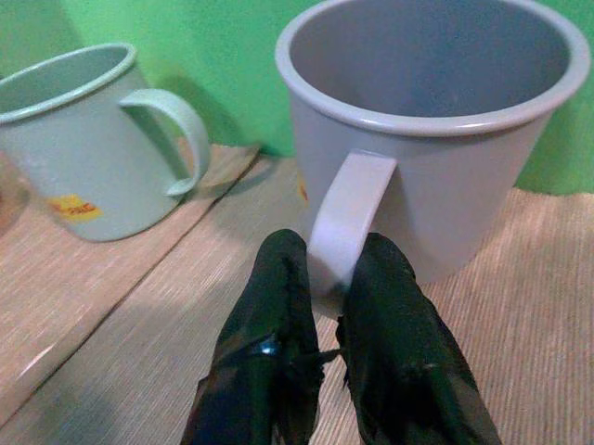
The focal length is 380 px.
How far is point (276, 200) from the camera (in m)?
0.221
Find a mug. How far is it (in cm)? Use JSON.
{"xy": [83, 132], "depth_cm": 17.2}
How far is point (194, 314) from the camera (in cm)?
17.5
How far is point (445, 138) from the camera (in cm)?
9.5
